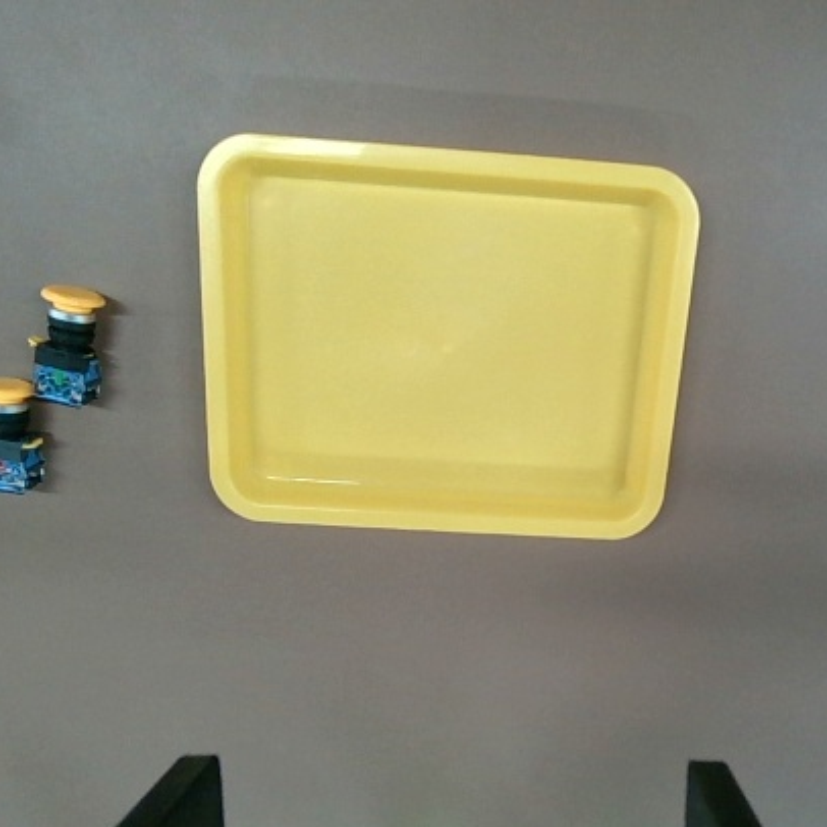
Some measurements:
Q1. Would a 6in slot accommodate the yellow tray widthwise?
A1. no

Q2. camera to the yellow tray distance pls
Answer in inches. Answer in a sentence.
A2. It's roughly 22.5in from the lens.

